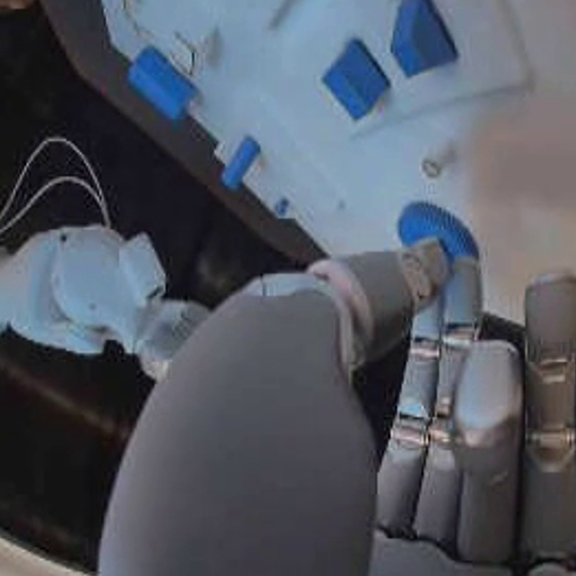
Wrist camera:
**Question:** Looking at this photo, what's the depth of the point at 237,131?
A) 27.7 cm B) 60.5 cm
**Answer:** A

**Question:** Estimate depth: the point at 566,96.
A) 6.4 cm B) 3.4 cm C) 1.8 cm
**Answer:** A

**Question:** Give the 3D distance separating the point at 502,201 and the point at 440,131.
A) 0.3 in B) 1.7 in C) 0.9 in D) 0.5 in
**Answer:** B

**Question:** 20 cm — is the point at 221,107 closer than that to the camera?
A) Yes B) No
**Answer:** B

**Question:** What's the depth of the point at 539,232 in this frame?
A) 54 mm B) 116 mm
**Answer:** B

